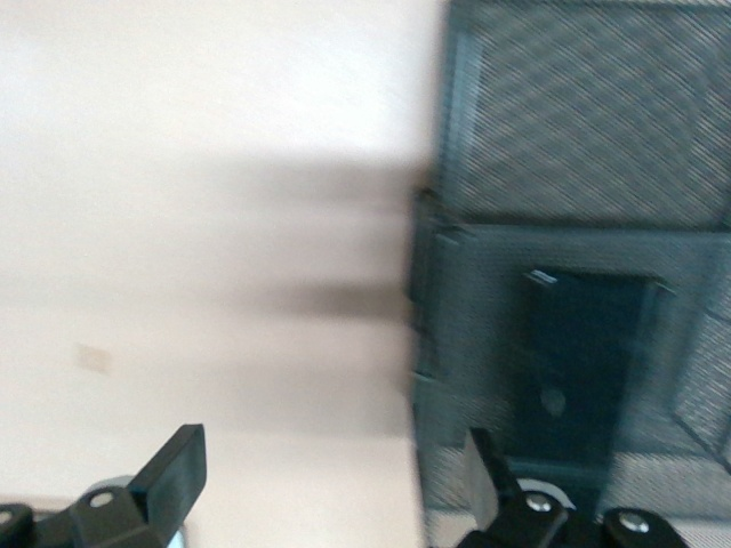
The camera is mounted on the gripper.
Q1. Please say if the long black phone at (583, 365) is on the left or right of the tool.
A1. right

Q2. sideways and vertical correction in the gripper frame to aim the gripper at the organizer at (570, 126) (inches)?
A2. right: 6.5 inches, up: 6.0 inches

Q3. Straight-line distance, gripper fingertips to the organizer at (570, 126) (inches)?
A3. about 11.4 inches

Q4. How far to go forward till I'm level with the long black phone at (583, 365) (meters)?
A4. about 0.080 meters

